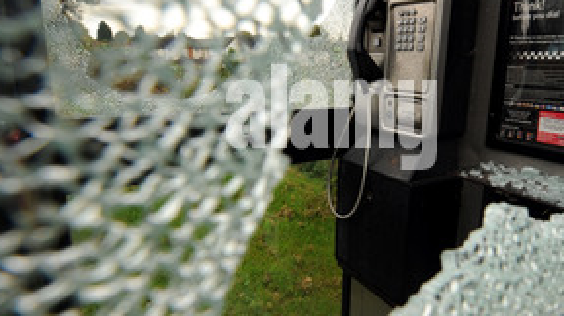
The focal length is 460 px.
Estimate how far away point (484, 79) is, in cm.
98.3
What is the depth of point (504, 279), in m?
0.388
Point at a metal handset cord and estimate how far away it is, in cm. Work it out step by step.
Position in the image: (363, 168)
Opposite edges: (340, 219), (369, 104)
Size in the image = sqrt((369 - 340)**2 + (219 - 104)**2) = 119 px
Real size ~ 28.0 cm
Distance from the camera = focal length * real size / size in the image = 460 * 28.0 / 119 = 108.2 cm
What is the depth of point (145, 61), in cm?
30.7
